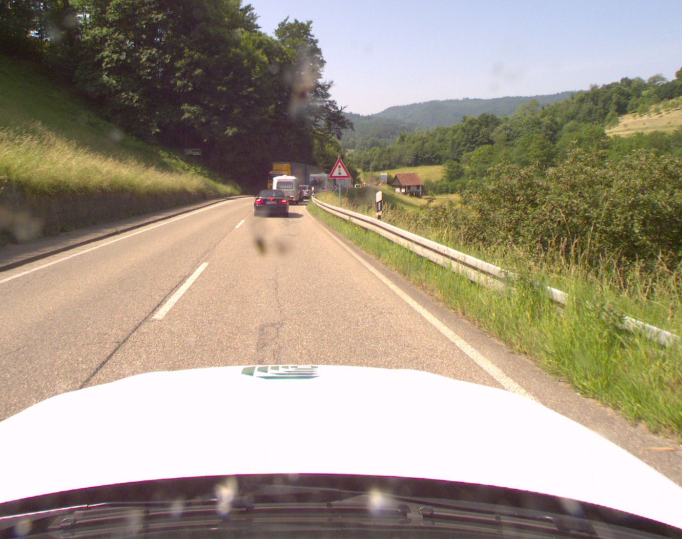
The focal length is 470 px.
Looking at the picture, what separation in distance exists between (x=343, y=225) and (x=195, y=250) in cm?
628

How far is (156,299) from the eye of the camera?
641 cm

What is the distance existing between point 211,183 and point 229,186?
6.71m

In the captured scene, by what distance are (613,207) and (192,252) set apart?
33.2 ft

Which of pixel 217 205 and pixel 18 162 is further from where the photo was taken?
pixel 217 205

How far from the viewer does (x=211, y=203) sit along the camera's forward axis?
36.1m

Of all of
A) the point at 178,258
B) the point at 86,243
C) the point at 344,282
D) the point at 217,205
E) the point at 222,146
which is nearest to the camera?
the point at 344,282

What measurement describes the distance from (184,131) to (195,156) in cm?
1179

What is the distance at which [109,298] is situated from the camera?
634 centimetres

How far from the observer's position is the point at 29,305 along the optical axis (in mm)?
5837

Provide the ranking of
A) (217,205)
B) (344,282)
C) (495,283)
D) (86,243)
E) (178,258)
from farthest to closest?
(217,205) → (86,243) → (178,258) → (344,282) → (495,283)

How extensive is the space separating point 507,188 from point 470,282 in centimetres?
701

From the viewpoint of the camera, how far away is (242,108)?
54452 millimetres

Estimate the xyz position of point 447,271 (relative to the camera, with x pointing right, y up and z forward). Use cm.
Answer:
(134, 1, 650)

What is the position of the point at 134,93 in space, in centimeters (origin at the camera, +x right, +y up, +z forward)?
(-2317, 1916, 4807)

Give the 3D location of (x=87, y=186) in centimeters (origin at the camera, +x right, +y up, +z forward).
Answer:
(-936, 292, 1611)

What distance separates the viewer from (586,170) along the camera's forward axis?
12247 mm

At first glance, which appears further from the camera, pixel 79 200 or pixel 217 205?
pixel 217 205

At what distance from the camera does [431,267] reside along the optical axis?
278 inches

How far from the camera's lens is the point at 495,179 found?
42.7 ft

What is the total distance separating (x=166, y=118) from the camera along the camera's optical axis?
49.0m

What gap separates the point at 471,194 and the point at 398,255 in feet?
21.4

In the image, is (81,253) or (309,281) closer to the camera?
(309,281)
